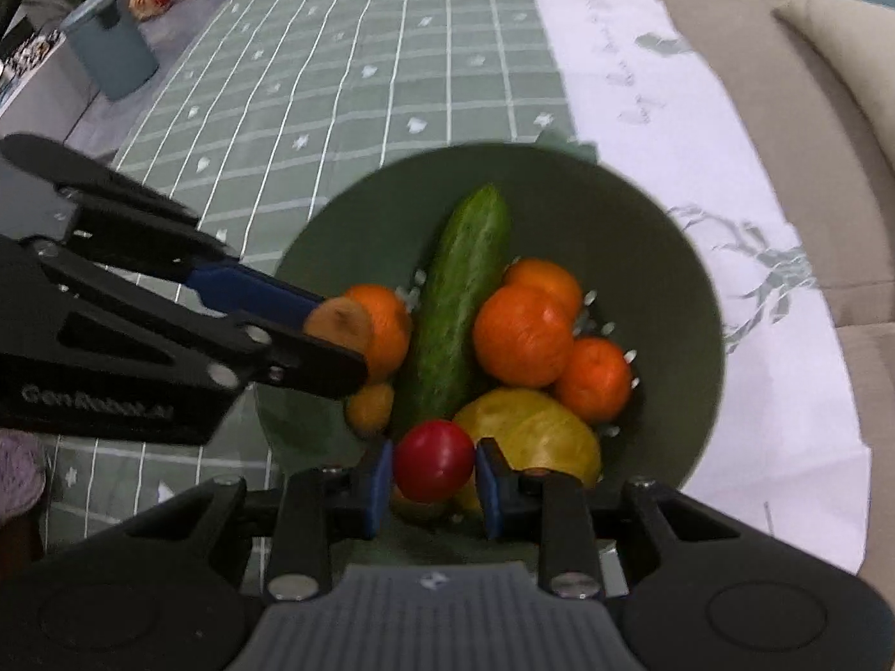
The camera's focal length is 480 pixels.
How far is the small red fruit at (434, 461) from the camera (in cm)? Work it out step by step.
Real size ≈ 2.6 cm
Endpoints: (434, 420), (434, 503)
Size in the image = 503 − 420 = 83 px
Distance from the camera = focal length × real size / size in the image = 480 × 2.6 / 83 = 15.0 cm
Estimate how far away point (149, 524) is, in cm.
6.6
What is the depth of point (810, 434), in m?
0.21
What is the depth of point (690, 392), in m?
0.18
